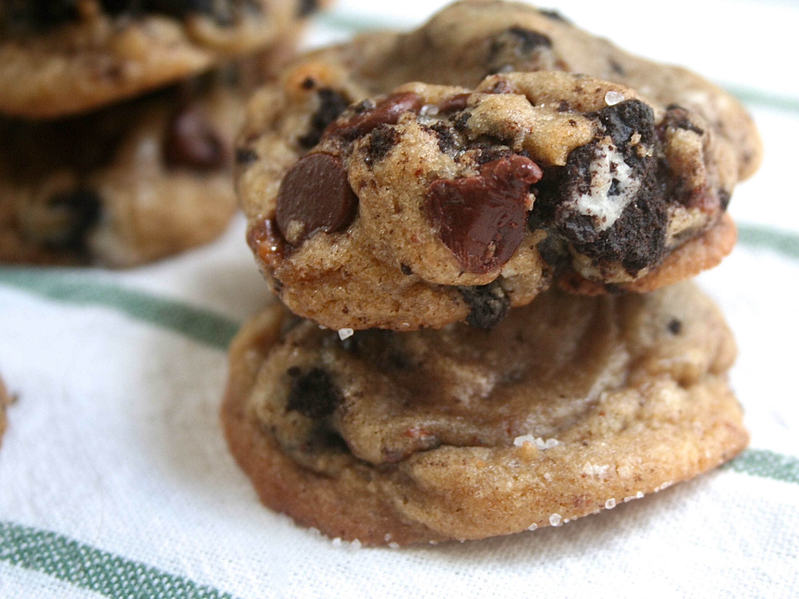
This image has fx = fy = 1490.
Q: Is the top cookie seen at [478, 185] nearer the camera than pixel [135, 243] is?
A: yep
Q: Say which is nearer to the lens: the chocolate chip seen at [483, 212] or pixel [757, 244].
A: chocolate chip seen at [483, 212]
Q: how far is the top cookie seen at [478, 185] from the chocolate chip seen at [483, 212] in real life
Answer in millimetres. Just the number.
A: 3
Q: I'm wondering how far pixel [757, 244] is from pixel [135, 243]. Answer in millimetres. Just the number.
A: 99
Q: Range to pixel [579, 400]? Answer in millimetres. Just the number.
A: 183
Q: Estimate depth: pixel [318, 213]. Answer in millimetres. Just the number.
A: 170
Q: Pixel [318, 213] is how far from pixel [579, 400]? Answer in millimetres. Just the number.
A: 40
